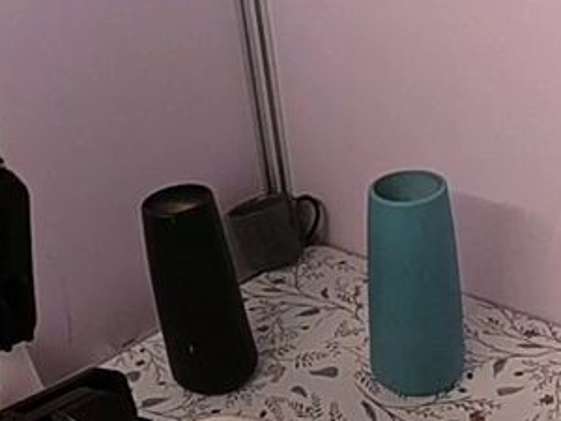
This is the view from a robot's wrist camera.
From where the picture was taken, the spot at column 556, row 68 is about 56.5 centimetres away.
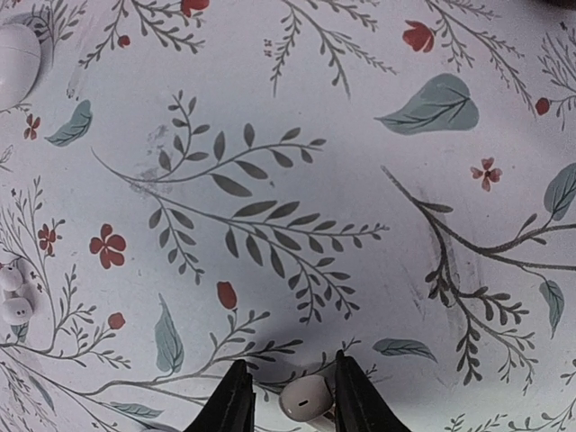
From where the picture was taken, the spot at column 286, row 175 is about 9.0 centimetres away.
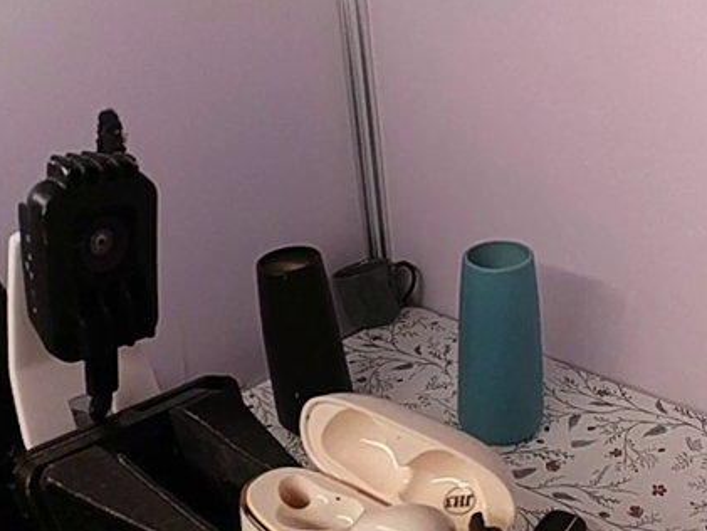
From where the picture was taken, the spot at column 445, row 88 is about 72.7 centimetres away.
